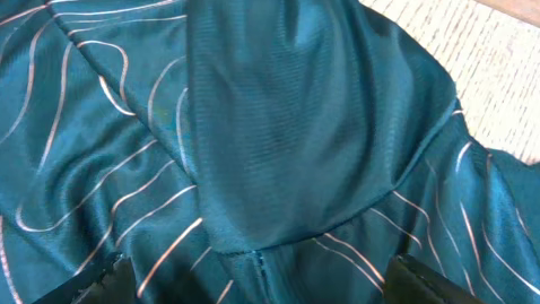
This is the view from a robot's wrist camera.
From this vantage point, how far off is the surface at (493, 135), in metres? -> 0.181
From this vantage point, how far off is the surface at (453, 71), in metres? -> 0.192
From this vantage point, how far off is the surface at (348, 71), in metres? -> 0.154
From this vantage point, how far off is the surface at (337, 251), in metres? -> 0.127
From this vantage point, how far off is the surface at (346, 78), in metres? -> 0.153
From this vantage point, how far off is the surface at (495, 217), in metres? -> 0.135
